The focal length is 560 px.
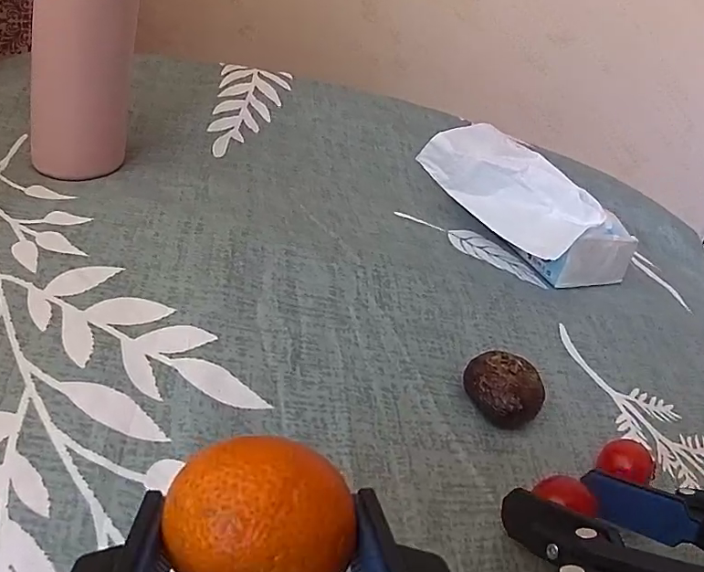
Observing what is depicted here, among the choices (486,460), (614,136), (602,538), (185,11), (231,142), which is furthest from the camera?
(614,136)

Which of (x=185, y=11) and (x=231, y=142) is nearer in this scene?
(x=231, y=142)

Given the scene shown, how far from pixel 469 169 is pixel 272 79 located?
225 millimetres

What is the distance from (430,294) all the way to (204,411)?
149mm

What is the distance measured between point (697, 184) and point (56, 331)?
1.476 m

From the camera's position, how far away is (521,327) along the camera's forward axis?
0.310 meters

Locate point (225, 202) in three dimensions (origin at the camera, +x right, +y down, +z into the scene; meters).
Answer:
(-0.074, -0.051, 0.328)

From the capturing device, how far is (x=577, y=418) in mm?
264

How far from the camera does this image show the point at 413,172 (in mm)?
449

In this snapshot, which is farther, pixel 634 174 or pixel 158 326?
pixel 634 174

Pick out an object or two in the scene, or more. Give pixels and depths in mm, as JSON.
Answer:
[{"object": "pink flask", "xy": [84, 51], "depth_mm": 280}]

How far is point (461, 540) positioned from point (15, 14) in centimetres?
74.4

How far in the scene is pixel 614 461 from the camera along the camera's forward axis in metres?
0.222

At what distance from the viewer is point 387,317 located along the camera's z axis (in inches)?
11.08

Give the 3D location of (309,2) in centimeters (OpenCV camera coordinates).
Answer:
(-5.9, -53.9, 96.8)

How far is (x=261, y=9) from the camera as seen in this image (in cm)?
96.7

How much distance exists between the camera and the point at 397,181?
1.411ft

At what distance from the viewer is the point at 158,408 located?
0.641 feet
